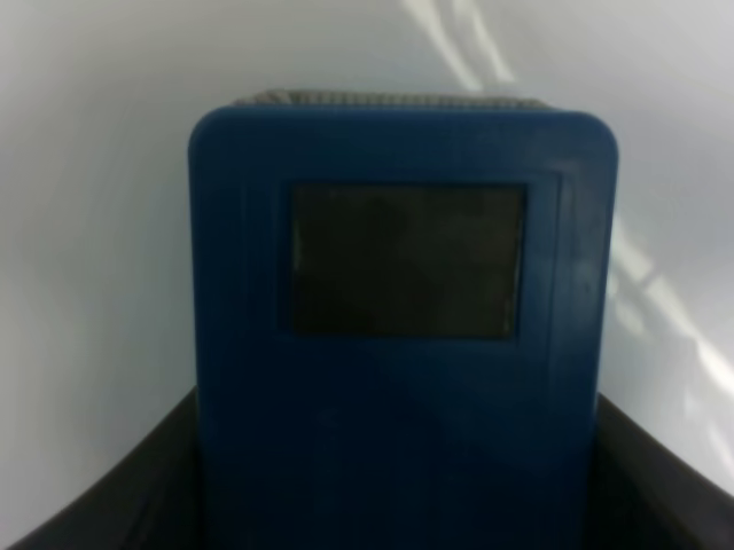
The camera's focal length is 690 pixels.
(1) Given the board eraser at x=403, y=321 and the surface at x=94, y=163, return the one closer to the camera.
Solution: board eraser at x=403, y=321
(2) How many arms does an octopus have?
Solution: Eight arms
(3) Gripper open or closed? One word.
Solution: Closed
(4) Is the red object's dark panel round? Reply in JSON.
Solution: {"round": false, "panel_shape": "rectangular", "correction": "The object is dark blue, not red."}
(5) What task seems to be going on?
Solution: The gripper seems to be wiping a whitish surface with what looks like a board eraser.
